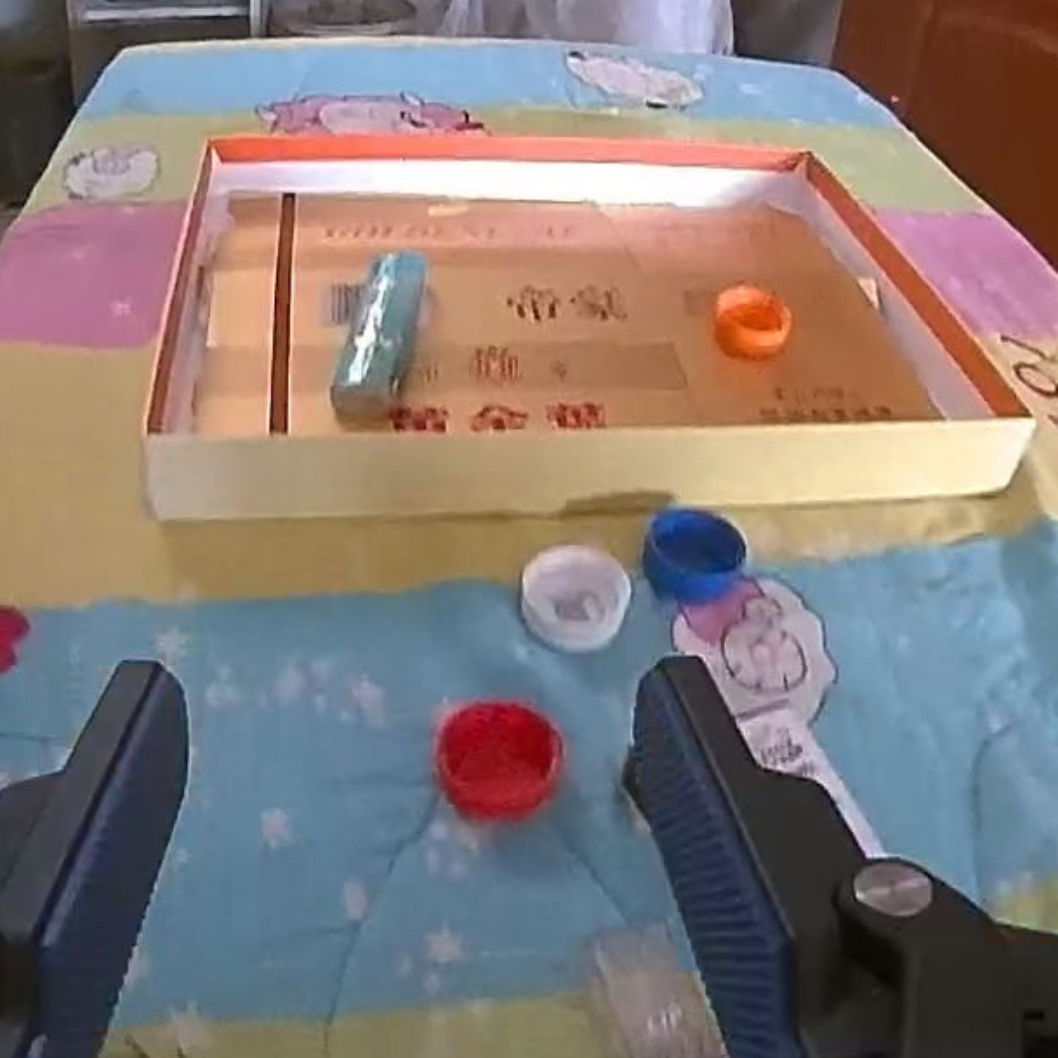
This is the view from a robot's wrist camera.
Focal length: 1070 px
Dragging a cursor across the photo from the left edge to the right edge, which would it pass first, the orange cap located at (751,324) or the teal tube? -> the teal tube
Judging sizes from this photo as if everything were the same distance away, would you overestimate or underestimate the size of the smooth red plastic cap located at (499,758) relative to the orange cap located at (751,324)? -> overestimate
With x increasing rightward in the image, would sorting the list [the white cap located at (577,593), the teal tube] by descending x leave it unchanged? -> yes
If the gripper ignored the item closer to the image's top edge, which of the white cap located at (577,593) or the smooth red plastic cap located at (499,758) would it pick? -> the smooth red plastic cap
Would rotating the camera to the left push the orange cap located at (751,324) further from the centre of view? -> yes
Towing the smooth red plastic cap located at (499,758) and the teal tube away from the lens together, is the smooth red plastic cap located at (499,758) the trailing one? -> yes
